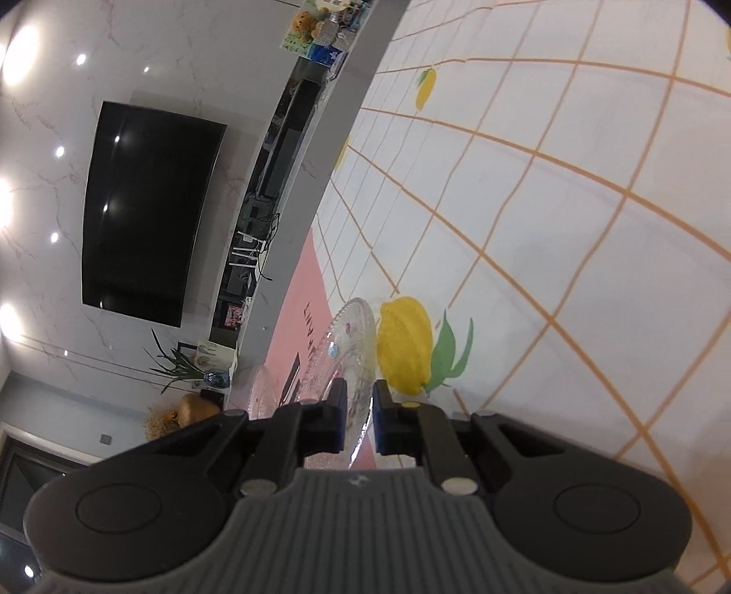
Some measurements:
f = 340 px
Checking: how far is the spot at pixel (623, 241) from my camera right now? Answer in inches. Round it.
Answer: About 3 inches.
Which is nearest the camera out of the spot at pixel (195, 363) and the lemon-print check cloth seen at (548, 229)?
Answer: The lemon-print check cloth seen at (548, 229) is closer to the camera.
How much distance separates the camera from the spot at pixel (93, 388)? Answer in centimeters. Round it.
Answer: 204 centimeters.
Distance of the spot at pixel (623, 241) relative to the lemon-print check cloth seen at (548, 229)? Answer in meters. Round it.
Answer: ~0.03 meters
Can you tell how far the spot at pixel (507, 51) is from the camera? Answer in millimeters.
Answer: About 132 millimeters.
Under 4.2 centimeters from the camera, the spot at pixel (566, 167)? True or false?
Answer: false
